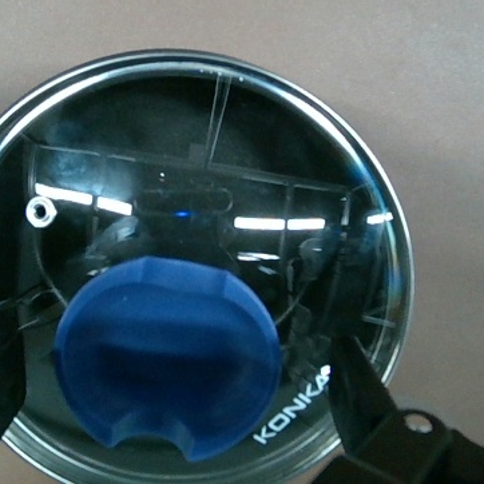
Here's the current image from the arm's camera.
[request] Tell me the distance from the viewpoint to the blue knob @ (166, 357). Answer in centimeters. Tell me briefly.
[reply] 13.6 centimetres from the camera.
[request] How wide does the hand have to open to take the blue knob @ (166, 357)? Answer in centimeters. Tell me briefly.
[reply] Best guess: 6.0 centimetres.
